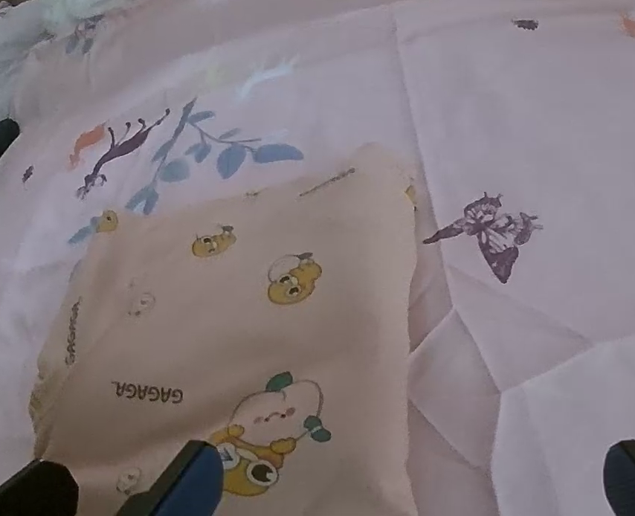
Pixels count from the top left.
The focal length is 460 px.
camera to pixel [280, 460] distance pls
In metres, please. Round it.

Around 0.15 m

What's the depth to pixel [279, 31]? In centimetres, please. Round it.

Around 49 cm

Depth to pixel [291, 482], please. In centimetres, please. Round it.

Around 15 cm

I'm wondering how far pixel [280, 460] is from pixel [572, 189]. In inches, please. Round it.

Around 8 in

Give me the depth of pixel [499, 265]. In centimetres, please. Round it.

Around 19 cm

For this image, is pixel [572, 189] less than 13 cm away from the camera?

No

